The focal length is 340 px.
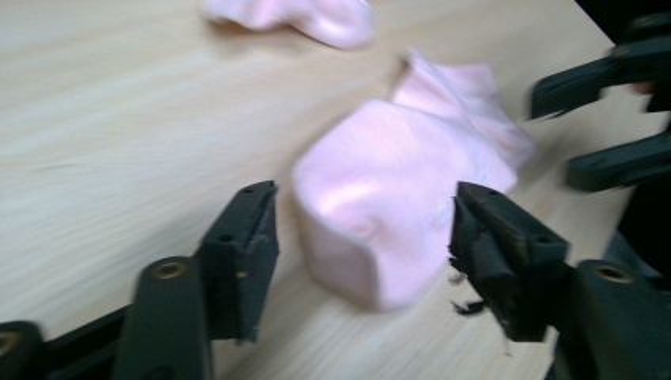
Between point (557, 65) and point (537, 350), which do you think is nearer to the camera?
point (537, 350)

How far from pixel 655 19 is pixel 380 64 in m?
0.14

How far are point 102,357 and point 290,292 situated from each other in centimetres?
6.9

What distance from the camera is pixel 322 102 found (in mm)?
170

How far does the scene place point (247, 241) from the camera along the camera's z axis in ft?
0.25

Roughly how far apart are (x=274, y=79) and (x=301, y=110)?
0.064ft

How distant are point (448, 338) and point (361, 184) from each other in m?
0.07

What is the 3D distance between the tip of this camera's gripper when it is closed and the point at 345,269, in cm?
2.9

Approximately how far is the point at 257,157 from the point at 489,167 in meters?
0.12

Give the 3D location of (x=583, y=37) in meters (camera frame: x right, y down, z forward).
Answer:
(0.273, -0.167, 0.372)

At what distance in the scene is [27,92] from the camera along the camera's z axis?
11.7 centimetres

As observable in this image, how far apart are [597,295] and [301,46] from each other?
6.58 inches

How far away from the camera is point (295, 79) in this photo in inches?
6.65

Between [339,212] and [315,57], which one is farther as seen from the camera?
[315,57]

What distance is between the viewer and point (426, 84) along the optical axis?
0.20m

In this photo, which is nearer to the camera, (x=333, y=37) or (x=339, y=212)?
(x=339, y=212)

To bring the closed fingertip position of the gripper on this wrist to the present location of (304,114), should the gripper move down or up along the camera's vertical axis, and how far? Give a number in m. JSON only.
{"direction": "up", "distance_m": 0.042}

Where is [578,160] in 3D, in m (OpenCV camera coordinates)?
(0.112, -0.013, 0.155)

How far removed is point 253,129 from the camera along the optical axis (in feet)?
0.48

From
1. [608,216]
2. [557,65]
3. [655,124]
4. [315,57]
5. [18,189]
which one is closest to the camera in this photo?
[18,189]

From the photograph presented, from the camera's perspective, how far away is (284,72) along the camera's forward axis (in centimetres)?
16.8

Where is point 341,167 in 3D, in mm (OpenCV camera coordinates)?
(3, -9, 142)

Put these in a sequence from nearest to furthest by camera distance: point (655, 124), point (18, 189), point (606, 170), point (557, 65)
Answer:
1. point (18, 189)
2. point (606, 170)
3. point (557, 65)
4. point (655, 124)

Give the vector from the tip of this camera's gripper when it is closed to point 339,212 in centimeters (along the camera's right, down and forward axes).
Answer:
(-0.9, 0.3, 2.3)

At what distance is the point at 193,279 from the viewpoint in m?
0.07

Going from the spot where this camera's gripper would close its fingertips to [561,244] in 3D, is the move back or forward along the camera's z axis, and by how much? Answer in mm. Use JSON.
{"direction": "back", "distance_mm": 48}

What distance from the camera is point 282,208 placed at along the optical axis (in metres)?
0.14
